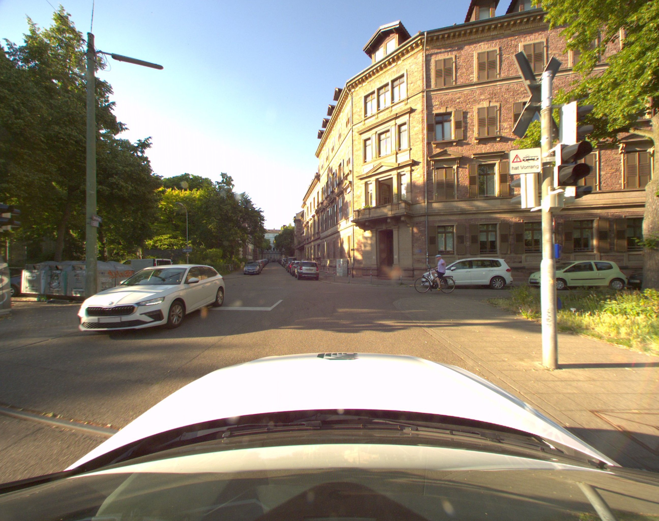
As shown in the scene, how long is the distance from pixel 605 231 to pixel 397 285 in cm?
1354

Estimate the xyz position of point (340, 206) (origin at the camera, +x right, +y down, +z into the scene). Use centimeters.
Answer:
(66, -545, 2595)

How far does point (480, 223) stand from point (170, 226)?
49.1m

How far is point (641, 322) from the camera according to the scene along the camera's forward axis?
4.63 metres

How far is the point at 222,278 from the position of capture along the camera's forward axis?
27.9 feet

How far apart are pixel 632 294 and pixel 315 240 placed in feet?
117

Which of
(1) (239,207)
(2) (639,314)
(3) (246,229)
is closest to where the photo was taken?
(2) (639,314)

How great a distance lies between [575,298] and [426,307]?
12.4ft

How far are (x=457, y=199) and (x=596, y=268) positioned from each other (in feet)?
25.6

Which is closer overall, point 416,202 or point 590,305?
point 590,305

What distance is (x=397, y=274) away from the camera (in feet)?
60.6

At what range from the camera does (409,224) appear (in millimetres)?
17842

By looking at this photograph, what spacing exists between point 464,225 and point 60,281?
830 inches

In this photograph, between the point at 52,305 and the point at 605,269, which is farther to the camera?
the point at 605,269

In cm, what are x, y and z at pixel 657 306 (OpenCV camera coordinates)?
(712, 103, 543)

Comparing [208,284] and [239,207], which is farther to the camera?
[239,207]

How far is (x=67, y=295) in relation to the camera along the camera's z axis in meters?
10.0

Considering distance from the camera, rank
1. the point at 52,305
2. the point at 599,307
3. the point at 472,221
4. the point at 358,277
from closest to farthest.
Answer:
the point at 599,307 → the point at 52,305 → the point at 472,221 → the point at 358,277

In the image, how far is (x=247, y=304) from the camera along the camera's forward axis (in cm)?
784

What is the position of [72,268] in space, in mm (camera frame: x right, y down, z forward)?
(-10218, 379, 9637)

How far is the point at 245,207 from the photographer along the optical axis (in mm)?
34487

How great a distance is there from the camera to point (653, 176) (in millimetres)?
7632

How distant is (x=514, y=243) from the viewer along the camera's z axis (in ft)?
52.6
